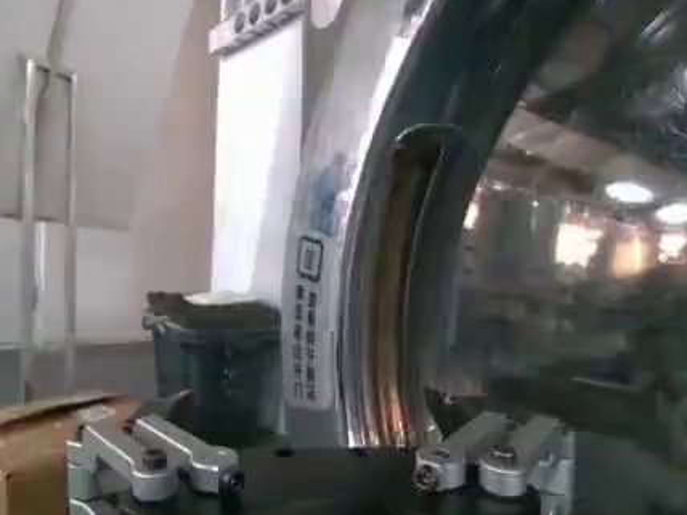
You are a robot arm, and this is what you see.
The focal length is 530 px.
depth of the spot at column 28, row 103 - 110.8 cm.
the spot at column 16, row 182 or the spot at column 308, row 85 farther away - The spot at column 16, row 182.
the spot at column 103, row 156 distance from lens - 127.8 cm.
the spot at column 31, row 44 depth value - 109.9 cm.
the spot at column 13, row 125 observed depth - 111.0 cm.
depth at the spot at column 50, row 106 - 115.7 cm.
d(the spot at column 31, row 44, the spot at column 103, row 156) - 28.9 cm.
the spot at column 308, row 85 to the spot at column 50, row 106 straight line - 103.2 cm.
